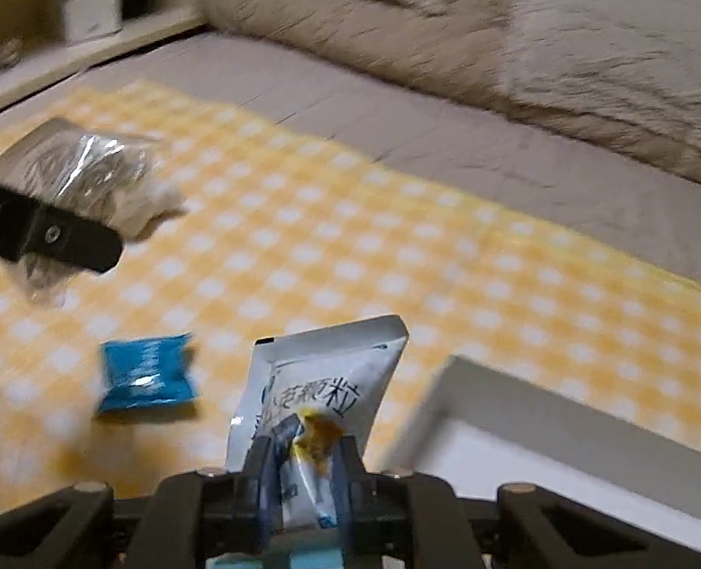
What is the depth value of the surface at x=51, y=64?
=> Depth: 66.8 cm.
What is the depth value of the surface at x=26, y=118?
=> Depth: 58.1 cm.
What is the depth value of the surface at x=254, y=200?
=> Depth: 51.7 cm.
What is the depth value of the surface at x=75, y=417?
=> Depth: 30.8 cm.
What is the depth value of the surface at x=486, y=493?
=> Depth: 30.0 cm.
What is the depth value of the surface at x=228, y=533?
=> Depth: 8.6 cm.
